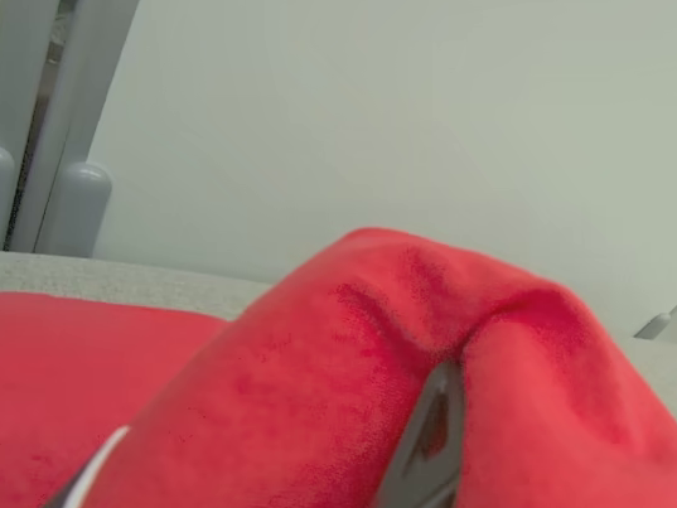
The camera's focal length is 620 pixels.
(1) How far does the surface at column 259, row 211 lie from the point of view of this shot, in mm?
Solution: Around 673 millimeters.
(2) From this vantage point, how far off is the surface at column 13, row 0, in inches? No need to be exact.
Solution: Around 19 inches.
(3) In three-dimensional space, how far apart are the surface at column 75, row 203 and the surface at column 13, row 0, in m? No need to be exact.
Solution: Around 0.17 meters.
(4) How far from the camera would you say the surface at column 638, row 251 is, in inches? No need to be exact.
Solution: Around 35 inches.
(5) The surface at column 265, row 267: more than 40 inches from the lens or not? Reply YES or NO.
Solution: NO.
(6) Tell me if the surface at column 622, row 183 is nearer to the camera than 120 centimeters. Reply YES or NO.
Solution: YES.
